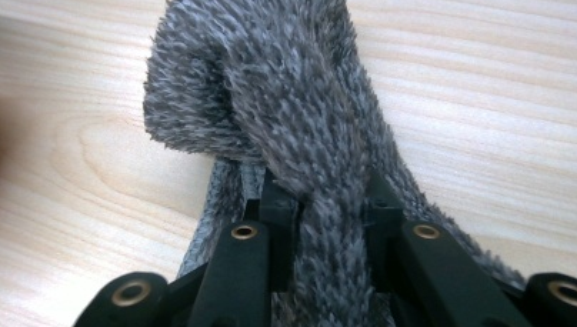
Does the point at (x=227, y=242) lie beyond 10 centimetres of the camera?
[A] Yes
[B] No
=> B
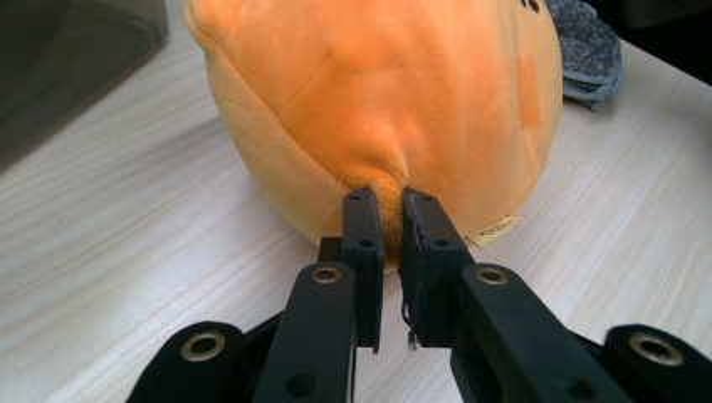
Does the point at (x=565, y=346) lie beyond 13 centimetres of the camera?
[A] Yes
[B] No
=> B
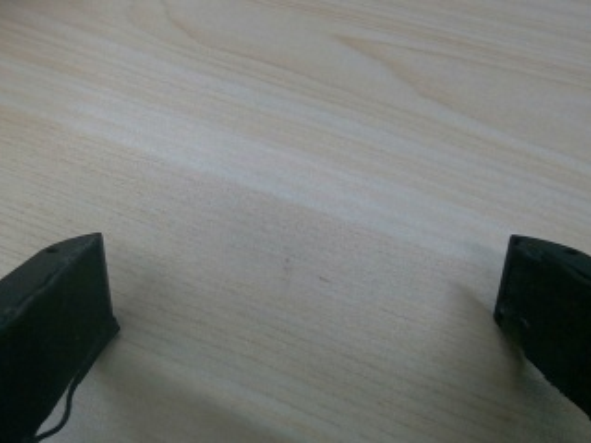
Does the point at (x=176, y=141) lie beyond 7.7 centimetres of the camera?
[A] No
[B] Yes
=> B
